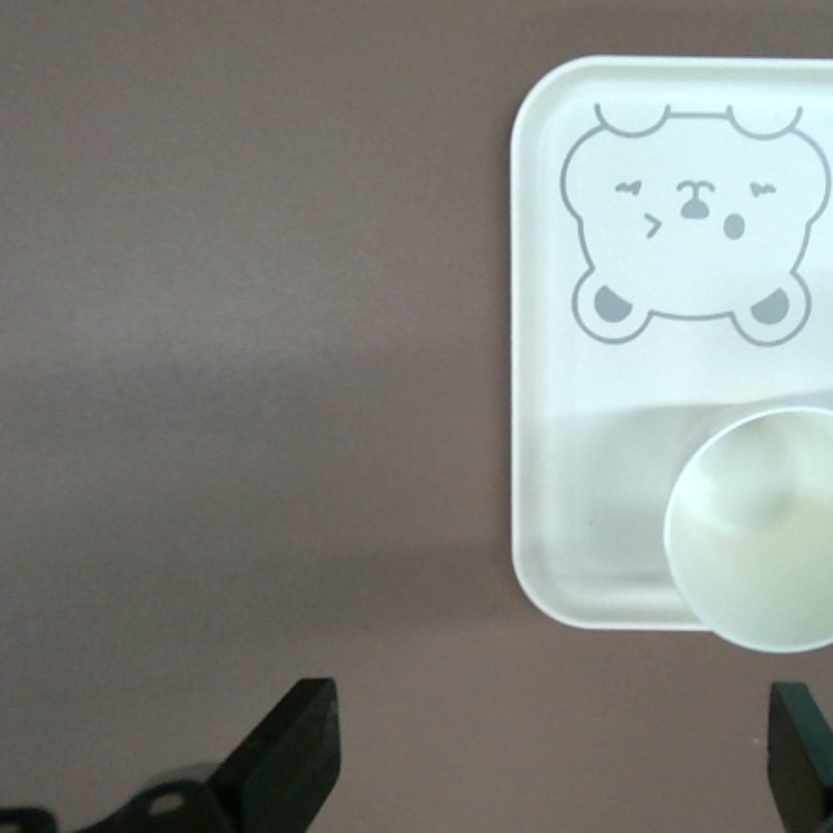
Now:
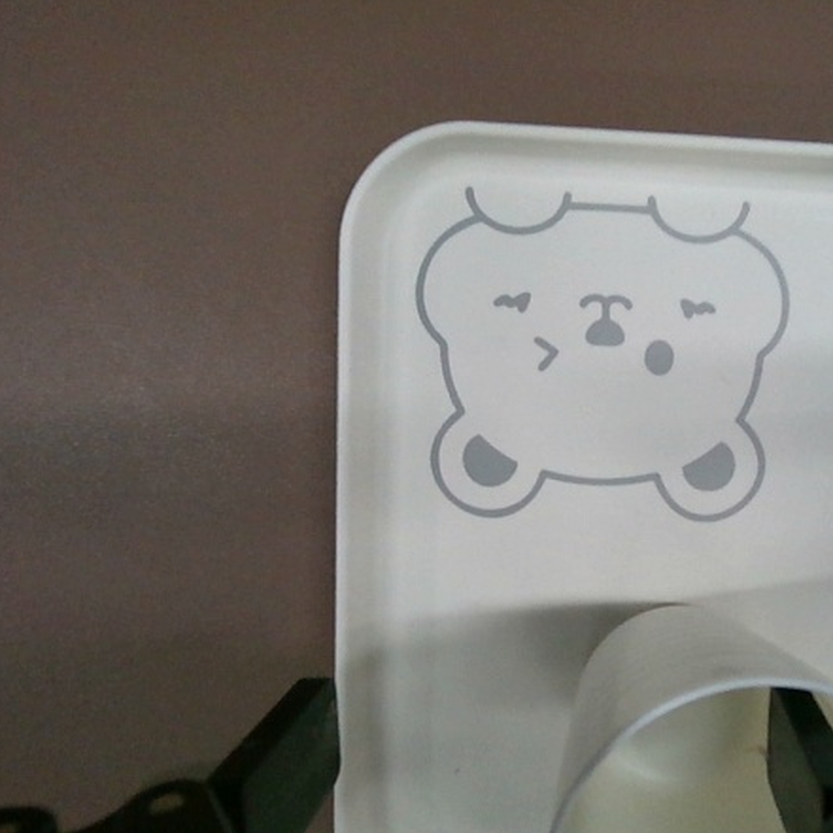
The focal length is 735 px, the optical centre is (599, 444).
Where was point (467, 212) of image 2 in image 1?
[595, 122]
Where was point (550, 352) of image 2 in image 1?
[655, 224]
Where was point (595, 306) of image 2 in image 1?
[688, 190]
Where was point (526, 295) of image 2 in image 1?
[638, 183]
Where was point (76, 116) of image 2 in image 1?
[323, 64]
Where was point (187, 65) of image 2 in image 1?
[396, 22]
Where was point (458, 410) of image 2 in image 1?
[590, 268]
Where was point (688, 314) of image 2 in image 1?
[756, 194]
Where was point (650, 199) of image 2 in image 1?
[729, 107]
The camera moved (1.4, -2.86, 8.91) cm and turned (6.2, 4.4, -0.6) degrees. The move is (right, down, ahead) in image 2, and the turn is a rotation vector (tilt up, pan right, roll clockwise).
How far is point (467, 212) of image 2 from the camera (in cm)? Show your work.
Match in image 1: (595, 122)
Lens distortion: small
Corrected for the turn = (595, 122) rotated by (-6.2, -4.4, 0.6) degrees = (543, 212)
Parallax in x = 543 - 467 = 76 px
Pixels from centre = 543 - 599 = -56 px
Depth = (focal length * move right - pixels from centre * move ahead) / parallax = (735 * 1.4 - (-56) * 8.91) / 76 = (1029 - (-498.96)) / 76 = 1527.96 / 76 = 20.1 cm
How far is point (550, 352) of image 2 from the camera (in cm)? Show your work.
Match in image 1: (655, 224)
Lens distortion: small
Corrected for the turn = (655, 224) rotated by (-6.2, -4.4, 0.6) degrees = (600, 309)
Parallax in x = 600 - 550 = 50 px
Pixels from centre = 600 - 599 = 1 px
Depth = (focal length * move right - pixels from centre * move ahead) / parallax = (735 * 1.4 - 1 * 8.91) / 50 = (1029 - 8.91) / 50 = 1020.09 / 50 = 20.4 cm
